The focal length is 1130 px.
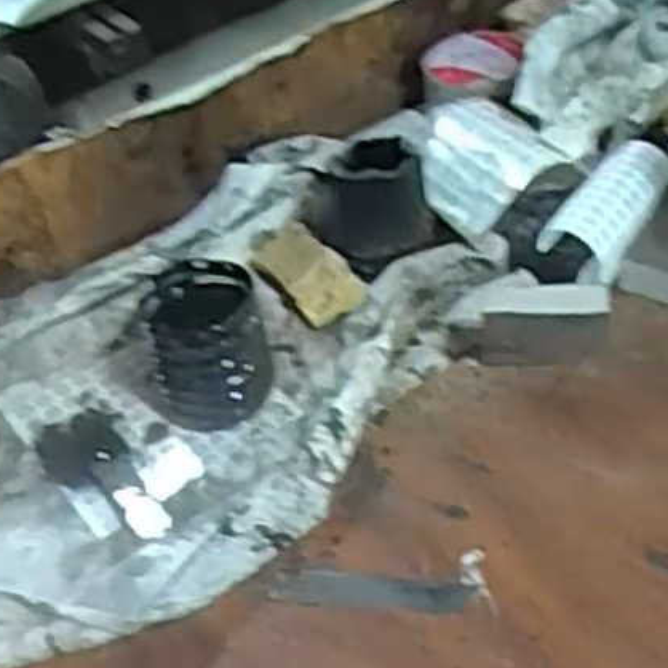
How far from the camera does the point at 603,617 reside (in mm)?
494

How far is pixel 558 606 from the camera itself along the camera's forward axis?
50.1 centimetres

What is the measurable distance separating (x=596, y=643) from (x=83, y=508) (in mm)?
279

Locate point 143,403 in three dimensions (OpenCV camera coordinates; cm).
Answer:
(-10.7, 4.1, 65.5)

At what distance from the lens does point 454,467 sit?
1.869 feet

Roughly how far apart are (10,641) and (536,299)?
1.018 ft

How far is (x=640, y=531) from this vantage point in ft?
1.710

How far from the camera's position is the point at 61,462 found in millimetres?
632

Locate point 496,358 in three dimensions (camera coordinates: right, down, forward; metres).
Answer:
(0.090, 0.014, 0.619)

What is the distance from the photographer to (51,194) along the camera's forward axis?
713mm

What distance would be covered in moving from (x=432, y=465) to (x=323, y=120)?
30.0cm

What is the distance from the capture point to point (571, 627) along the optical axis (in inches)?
19.44

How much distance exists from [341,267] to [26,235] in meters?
0.200

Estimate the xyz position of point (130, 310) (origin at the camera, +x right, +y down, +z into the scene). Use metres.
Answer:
(-0.120, -0.013, 0.693)

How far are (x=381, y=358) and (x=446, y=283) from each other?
3.38 inches

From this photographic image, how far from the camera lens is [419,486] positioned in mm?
566

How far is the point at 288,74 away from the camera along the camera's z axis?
0.735 metres
